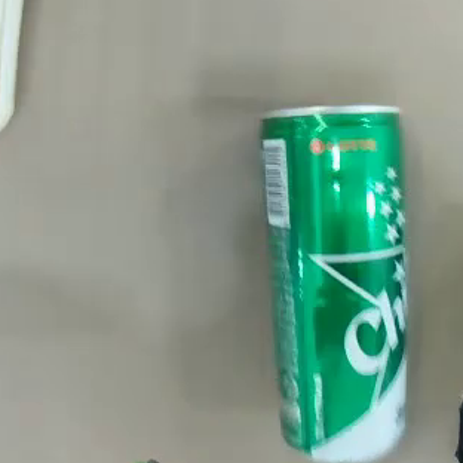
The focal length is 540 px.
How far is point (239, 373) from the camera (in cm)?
24.2
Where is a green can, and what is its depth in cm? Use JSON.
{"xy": [334, 193], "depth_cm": 17.3}
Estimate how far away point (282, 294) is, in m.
0.193
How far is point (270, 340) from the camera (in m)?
0.238
